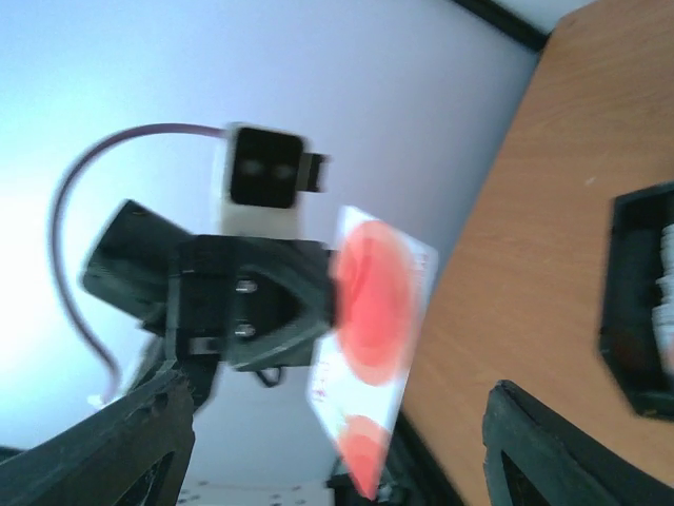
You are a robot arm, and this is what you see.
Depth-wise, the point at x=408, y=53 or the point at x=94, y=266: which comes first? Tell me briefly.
The point at x=94, y=266 is nearer.
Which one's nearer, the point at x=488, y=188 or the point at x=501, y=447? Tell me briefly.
The point at x=501, y=447.
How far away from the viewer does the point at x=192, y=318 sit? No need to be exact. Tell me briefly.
The depth is 0.21 m.
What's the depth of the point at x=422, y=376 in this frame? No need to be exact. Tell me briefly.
The camera is 0.67 m from the point at x=422, y=376.
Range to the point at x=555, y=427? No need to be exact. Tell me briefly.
Depth: 0.07 m.
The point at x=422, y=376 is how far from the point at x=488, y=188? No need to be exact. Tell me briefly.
Roughly 0.33 m in a straight line.
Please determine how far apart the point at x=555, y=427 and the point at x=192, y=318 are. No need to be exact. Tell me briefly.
roughly 0.18 m
